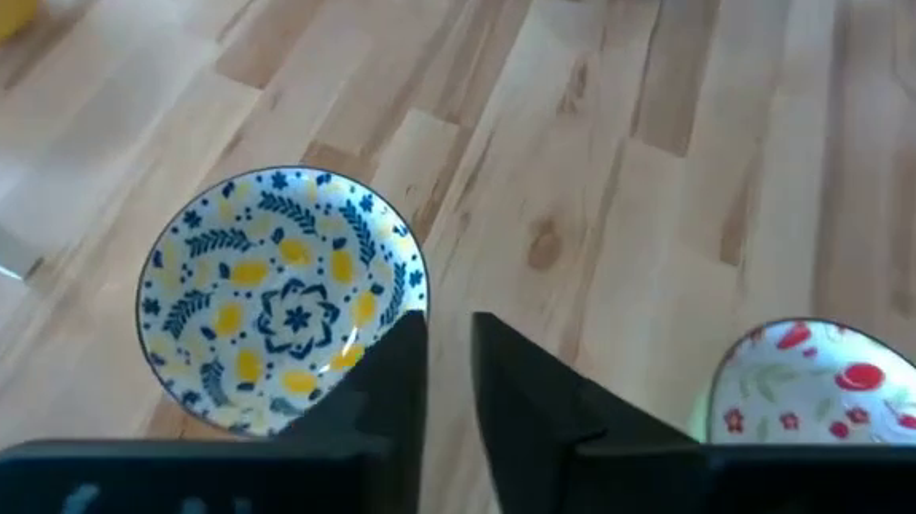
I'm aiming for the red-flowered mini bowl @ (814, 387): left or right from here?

right

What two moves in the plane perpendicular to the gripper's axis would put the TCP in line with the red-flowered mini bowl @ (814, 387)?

19.1 centimeters right, 9.6 centimeters down

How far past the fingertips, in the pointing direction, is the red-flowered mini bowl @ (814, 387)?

roughly 12.0 centimeters

